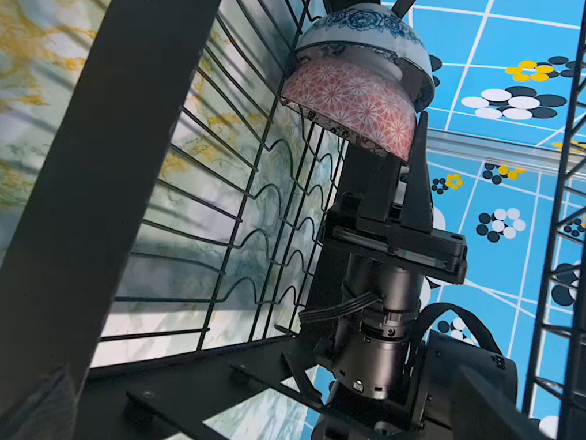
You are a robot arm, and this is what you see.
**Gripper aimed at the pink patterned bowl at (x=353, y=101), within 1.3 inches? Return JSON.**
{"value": false}

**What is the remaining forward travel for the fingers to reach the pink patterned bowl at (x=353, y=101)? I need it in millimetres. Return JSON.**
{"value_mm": 195}

